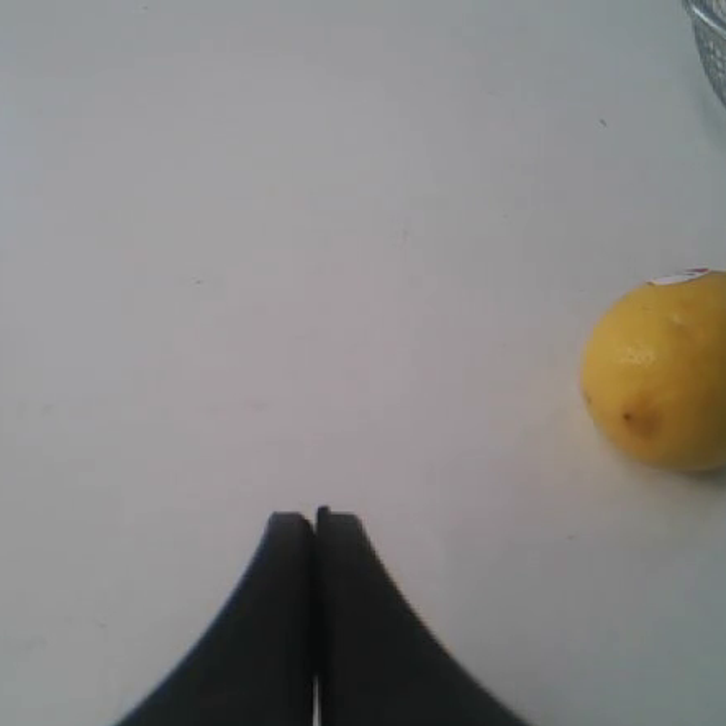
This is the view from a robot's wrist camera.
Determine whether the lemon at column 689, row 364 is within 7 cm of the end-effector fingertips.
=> no
